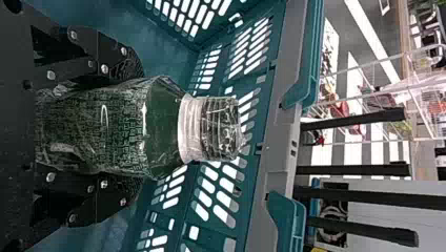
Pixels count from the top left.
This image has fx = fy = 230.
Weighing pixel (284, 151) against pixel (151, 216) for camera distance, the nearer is pixel (284, 151).
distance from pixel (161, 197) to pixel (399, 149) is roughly 5078mm
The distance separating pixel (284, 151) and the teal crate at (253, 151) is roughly 35mm.
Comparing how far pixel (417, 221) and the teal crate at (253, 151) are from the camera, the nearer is the teal crate at (253, 151).
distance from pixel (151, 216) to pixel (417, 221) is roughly 1742mm
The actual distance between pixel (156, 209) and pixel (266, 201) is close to 174mm.
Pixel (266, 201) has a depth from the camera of 190mm.
